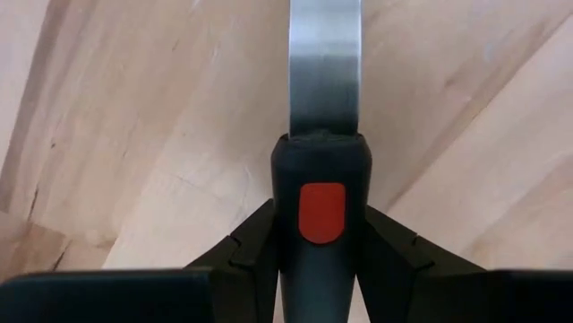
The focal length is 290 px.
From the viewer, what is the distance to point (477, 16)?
0.093m

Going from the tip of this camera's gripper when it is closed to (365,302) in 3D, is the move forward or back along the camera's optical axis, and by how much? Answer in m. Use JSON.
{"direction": "back", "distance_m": 0.023}

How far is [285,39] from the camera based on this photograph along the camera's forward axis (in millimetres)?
92

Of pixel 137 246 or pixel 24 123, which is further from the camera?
pixel 137 246

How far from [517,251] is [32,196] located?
0.213m

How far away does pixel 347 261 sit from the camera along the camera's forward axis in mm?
83

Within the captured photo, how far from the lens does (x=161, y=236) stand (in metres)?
0.120

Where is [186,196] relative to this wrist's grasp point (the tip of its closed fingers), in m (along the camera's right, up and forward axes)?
(-0.050, 0.006, 0.004)

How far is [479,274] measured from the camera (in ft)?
0.134

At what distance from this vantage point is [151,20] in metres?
0.087

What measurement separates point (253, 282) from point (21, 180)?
4.04 inches

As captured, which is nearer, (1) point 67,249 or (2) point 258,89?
(2) point 258,89

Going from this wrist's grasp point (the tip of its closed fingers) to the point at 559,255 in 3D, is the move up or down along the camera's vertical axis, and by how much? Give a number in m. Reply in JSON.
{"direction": "down", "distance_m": 0.026}

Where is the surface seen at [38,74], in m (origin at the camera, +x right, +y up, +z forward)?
(-0.079, 0.028, 0.091)

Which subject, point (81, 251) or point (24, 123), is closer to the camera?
point (24, 123)

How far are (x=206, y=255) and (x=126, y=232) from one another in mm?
71

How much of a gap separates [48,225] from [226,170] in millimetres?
75

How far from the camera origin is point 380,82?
0.100 metres

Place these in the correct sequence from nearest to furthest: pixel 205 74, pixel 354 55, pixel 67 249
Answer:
pixel 354 55
pixel 205 74
pixel 67 249

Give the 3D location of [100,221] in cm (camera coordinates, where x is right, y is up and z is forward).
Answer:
(-7.5, -2.3, 11.5)

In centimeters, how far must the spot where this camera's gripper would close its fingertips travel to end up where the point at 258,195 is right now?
2.4

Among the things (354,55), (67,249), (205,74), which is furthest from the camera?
(67,249)

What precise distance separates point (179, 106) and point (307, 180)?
0.055 metres

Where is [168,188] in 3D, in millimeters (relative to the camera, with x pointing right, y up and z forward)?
(-46, -9, 111)

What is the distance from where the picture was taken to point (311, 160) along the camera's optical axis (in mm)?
70

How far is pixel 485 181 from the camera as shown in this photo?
0.121 metres

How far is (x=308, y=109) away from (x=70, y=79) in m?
0.079
